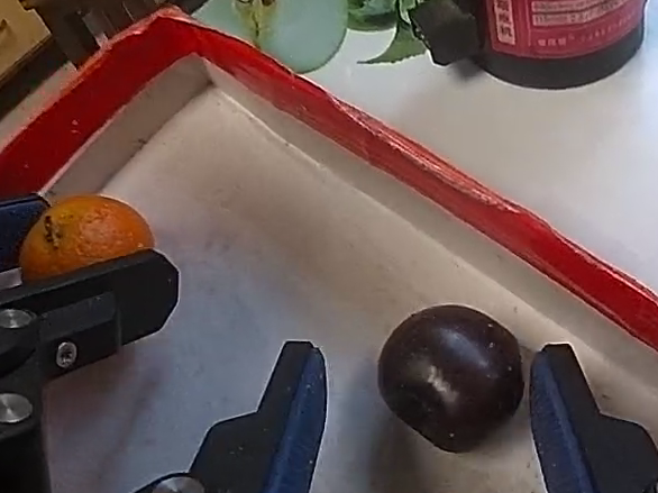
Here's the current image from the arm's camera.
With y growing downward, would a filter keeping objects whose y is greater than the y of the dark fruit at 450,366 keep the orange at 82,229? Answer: No.
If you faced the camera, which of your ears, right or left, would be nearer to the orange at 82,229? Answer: Right.
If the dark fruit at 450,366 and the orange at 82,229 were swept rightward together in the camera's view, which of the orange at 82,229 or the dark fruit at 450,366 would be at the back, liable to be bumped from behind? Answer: The orange.
